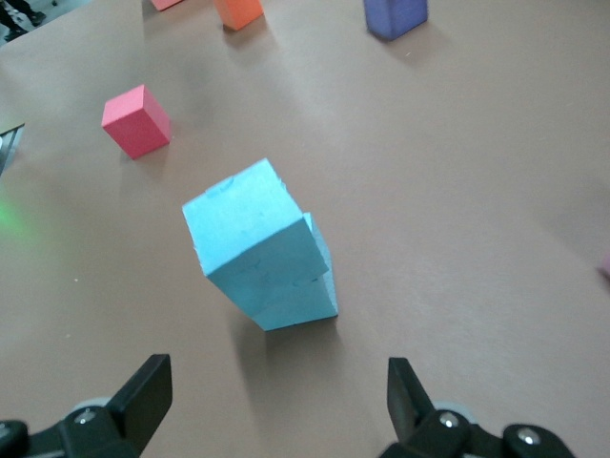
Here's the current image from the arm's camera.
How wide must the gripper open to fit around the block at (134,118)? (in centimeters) 8.2 centimeters wide.
